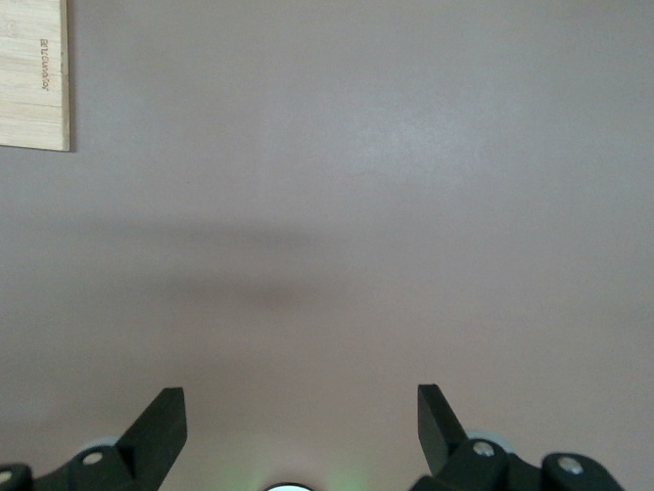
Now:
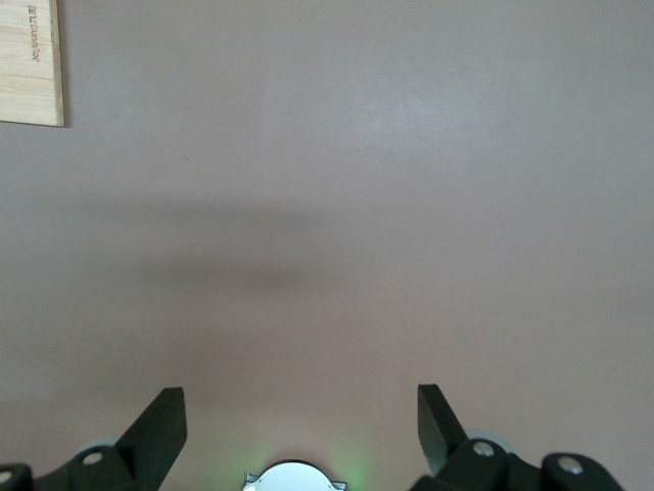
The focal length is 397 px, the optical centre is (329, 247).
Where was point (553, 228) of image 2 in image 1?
[543, 249]
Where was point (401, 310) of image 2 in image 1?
[396, 330]
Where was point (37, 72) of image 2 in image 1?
[46, 100]
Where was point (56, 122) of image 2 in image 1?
[62, 147]
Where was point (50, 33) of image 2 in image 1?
[60, 64]
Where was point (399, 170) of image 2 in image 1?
[393, 193]
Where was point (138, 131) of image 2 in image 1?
[141, 156]
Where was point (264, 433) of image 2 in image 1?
[260, 454]
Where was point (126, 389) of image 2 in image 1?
[122, 410]
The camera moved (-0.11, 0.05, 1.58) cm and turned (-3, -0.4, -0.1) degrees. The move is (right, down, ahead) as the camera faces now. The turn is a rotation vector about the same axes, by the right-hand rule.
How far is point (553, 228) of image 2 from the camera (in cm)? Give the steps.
Match in image 1: (543, 249)
Lens distortion: small
Corrected for the turn = (543, 249) rotated by (3, 0.4, 0.1) degrees = (547, 229)
Parallax in x = 547 - 553 = -6 px, too small to triangulate
Depth by eye ≈ 60.1 cm
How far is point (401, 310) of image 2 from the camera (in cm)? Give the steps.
Match in image 1: (396, 330)
Lens distortion: small
Corrected for the turn = (396, 330) rotated by (3, 0.4, 0.1) degrees = (398, 309)
Parallax in x = 398 - 401 = -3 px, too small to triangulate
Depth by eye ≈ 63.6 cm
